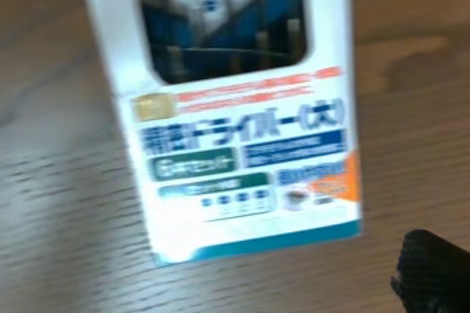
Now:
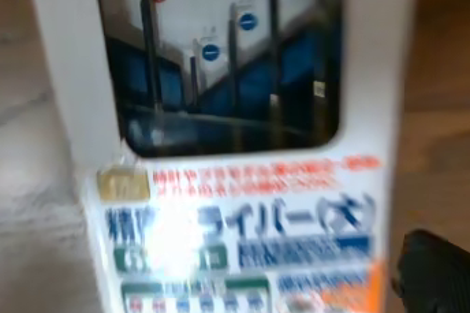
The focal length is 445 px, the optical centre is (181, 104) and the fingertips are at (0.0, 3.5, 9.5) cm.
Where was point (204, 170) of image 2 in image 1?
[214, 89]
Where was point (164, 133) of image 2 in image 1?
[183, 64]
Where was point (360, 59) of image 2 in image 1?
out of view
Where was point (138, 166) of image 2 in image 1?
[165, 90]
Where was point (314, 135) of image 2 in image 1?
[292, 56]
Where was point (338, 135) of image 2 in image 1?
[308, 53]
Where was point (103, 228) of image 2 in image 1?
[141, 144]
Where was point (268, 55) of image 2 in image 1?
[254, 3]
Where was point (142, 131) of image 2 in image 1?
[166, 64]
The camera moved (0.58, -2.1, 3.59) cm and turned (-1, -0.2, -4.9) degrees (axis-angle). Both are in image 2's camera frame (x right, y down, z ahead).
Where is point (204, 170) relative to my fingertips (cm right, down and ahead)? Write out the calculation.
Same point in image 1: (214, 89)
Lens distortion: small
Without the rotation = (214, 89) rotated by (1, 0.2, 4.9) degrees = (217, 84)
Shift in y = 84 - 170 = -86 px
Pixels from centre = 84 - 104 = -20 px
Depth = (focal length * move down - pixels from centre * move ahead) / shift = (445 * (-2.1) - (-20) * 3.59) / (-86) = (-934.5 - (-71.8)) / (-86) = -862.7 / (-86) = 10.0 cm
Right of the camera = (x - centre x) * depth / focal length = (204 - 181) * 10.0 / 445 = 0.5 cm
Down from the camera = (y - centre y) * depth / focal length = (170 - 104) * 10.0 / 445 = 1.5 cm
Offset = (right, down, depth) - fingertips = (0.5, 1.5, 10.0) - (0.0, 3.5, 9.5) = (0.5, -2.0, 0.5) cm
Would the fingertips close on that exact spot? maybe
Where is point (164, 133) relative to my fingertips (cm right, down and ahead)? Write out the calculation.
Same point in image 1: (183, 64)
Lens distortion: small
Without the rotation = (183, 64) rotated by (1, 0.2, 4.9) degrees = (188, 57)
Shift in y = 57 - 133 = -76 px
Pixels from centre = 57 - 104 = -47 px
Depth = (focal length * move down - pixels from centre * move ahead) / shift = (445 * (-2.1) - (-47) * 3.59) / (-76) = (-934.5 - (-168.73)) / (-76) = -765.77 / (-76) = 10.1 cm
Right of the camera = (x - centre x) * depth / focal length = (164 - 181) * 10.1 / 445 = -0.4 cm
Down from the camera = (y - centre y) * depth / focal length = (133 - 104) * 10.1 / 445 = 0.7 cm
Offset = (right, down, depth) - fingertips = (-0.4, 0.7, 10.1) - (0.0, 3.5, 9.5) = (-0.4, -2.8, 0.6) cm
Would the fingertips close on that exact spot? no
